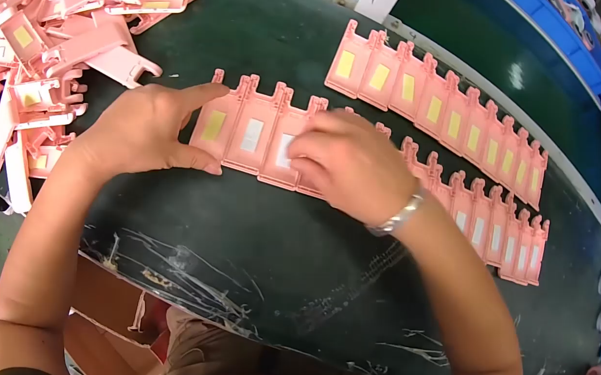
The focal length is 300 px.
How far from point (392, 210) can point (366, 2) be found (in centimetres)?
26.2

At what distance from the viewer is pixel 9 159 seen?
0.224 meters

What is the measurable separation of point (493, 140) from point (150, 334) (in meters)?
0.658

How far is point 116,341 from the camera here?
3.059 feet

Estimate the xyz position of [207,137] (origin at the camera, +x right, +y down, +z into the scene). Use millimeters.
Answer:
(-94, -51, 291)

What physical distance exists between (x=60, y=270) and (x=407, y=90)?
41.4 centimetres

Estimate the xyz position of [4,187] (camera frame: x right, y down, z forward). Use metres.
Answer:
(-0.368, -0.003, 0.237)

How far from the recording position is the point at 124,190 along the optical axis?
0.907 feet

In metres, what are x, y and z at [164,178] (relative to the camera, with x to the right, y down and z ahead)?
(-0.142, -0.011, 0.292)

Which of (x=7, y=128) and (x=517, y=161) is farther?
(x=517, y=161)

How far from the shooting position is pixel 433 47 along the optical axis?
0.366 meters

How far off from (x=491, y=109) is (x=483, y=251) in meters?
0.195

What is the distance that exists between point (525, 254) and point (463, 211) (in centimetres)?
16.3

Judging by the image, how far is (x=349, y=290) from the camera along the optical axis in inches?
11.95

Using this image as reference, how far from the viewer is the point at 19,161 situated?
227 millimetres

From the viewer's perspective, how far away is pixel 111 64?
0.871 ft

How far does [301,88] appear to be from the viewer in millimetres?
319

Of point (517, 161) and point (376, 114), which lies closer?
point (376, 114)

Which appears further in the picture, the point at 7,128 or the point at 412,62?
the point at 412,62

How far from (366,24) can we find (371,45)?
3.3 centimetres

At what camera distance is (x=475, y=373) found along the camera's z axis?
201 millimetres
